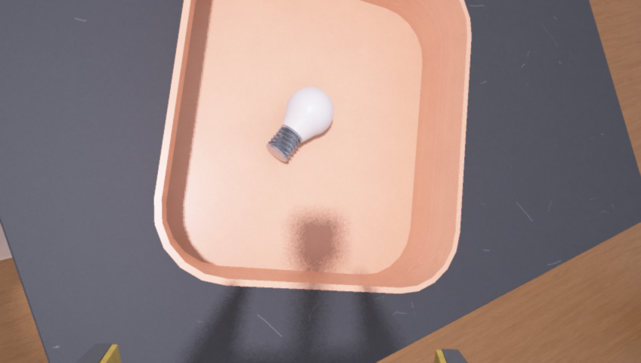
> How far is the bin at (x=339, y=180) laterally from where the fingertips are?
Right: 2.8 cm
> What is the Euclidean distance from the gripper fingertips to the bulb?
29.4 cm
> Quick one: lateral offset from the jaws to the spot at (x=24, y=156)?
Left: 24.3 cm
